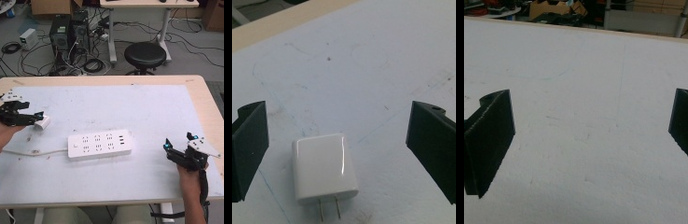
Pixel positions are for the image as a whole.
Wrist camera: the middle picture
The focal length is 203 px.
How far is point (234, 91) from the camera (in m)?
0.239
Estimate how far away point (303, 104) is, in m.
0.226
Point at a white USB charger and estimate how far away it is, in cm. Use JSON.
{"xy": [323, 167], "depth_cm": 15.6}
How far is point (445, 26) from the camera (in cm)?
31.0
